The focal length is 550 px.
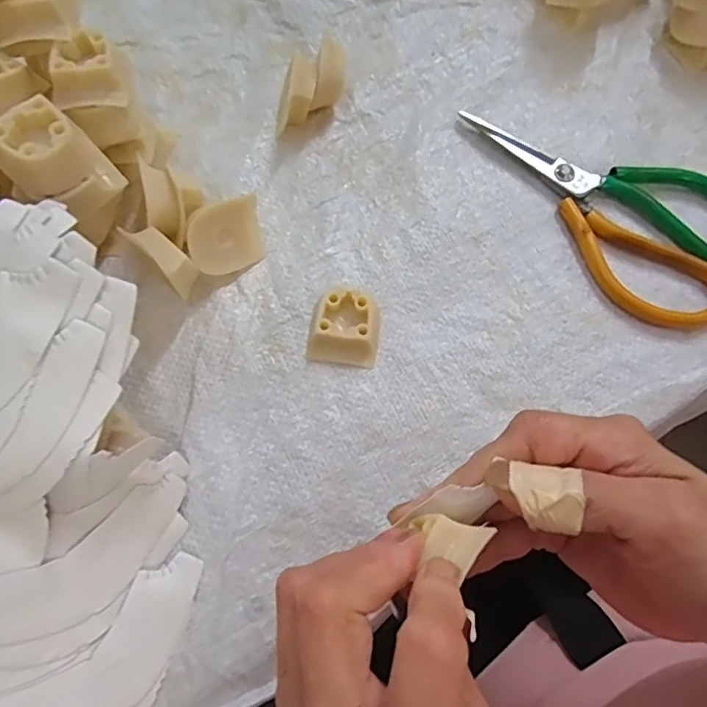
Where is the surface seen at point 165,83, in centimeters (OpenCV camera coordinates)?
(-12.6, -18.1, 36.9)

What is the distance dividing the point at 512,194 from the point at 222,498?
0.817 feet

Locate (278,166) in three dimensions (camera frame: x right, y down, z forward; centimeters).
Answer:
(-4.8, -11.9, 35.0)

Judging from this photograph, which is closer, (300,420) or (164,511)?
(164,511)

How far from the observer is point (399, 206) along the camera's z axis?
341mm

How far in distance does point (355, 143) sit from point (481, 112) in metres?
0.087

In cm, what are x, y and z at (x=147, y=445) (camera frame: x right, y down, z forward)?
(-9.1, 4.1, 24.3)

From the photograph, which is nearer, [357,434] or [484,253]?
[357,434]

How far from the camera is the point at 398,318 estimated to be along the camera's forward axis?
1.045 feet

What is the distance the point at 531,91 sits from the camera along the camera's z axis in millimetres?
373

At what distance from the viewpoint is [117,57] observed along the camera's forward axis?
0.932ft

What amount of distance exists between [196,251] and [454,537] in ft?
0.660

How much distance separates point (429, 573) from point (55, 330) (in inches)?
6.81

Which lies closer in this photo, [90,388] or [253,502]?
[90,388]

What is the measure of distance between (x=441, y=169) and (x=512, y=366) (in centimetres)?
13.4

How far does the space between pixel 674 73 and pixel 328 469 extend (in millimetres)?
356

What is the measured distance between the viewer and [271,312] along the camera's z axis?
31.7 centimetres

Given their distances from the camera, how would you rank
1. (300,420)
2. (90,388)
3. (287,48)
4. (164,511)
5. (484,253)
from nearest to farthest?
(90,388), (164,511), (300,420), (484,253), (287,48)

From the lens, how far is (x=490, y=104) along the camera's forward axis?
36.8cm

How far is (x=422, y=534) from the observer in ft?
0.626

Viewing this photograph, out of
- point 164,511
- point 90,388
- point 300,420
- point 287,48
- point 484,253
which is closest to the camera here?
point 90,388

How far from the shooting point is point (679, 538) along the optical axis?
0.169 m

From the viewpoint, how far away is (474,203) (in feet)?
1.126
